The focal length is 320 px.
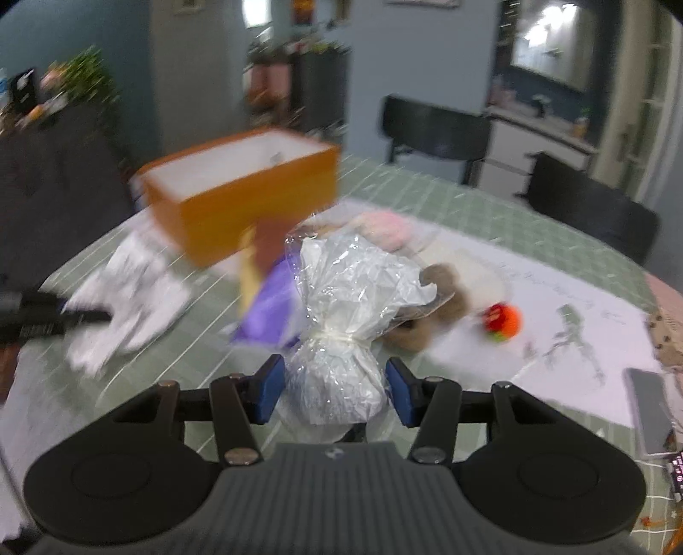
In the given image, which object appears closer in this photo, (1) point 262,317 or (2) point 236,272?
(1) point 262,317

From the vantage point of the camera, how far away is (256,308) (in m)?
0.298

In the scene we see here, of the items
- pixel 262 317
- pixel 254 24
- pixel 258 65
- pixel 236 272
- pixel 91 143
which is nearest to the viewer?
pixel 262 317

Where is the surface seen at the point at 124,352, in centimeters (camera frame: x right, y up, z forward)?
(-26.2, -8.0, 32.6)

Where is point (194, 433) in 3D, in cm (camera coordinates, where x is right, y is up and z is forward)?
(-14.0, -14.2, 26.6)

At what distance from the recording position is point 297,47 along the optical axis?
242.9 centimetres

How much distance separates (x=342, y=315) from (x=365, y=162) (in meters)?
0.727

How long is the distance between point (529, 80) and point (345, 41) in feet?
8.792

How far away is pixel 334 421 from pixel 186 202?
1.159 ft

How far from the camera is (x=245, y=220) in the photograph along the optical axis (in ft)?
1.493

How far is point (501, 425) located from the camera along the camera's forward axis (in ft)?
0.215

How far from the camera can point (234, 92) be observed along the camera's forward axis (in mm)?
2374

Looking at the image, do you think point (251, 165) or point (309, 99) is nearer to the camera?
point (251, 165)

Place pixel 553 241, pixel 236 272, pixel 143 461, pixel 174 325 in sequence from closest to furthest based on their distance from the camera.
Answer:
pixel 143 461 < pixel 174 325 < pixel 236 272 < pixel 553 241

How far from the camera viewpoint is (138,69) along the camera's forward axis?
1.484 meters

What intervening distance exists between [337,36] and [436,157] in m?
3.374

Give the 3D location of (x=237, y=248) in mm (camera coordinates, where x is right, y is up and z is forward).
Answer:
(-153, 60, 471)

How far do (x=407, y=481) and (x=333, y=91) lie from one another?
3.814 meters

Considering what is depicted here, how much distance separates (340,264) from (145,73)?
2.441m

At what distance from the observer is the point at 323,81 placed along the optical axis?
9.487 feet

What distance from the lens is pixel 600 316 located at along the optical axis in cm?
40.5

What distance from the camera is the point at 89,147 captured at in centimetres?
125.3

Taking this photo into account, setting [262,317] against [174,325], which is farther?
[174,325]
